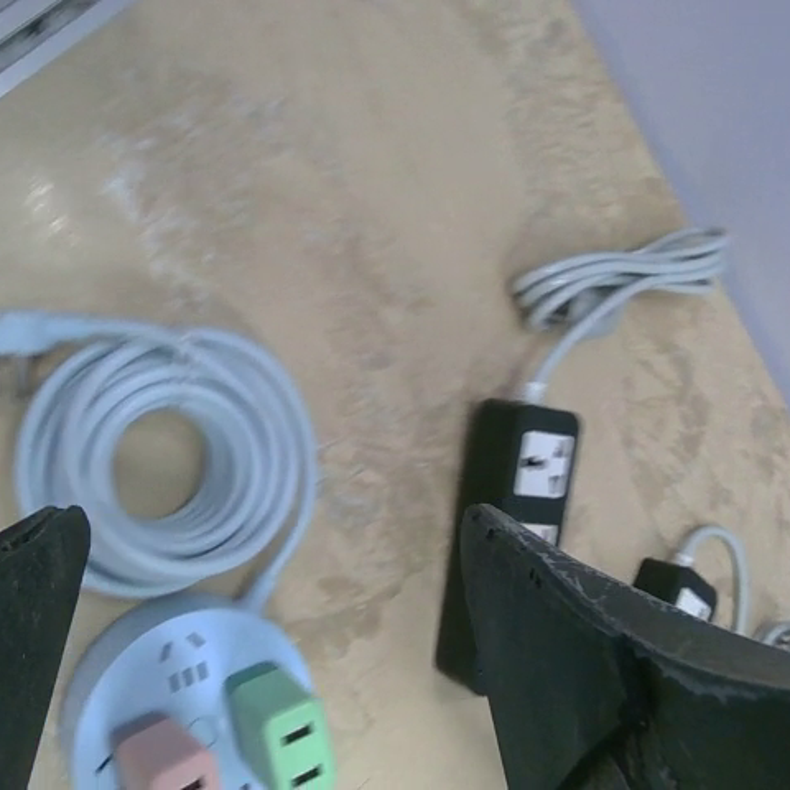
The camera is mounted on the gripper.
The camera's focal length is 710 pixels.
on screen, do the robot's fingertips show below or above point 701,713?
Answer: Above
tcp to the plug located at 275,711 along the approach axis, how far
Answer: Approximately 1.3 cm
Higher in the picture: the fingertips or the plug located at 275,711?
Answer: The fingertips
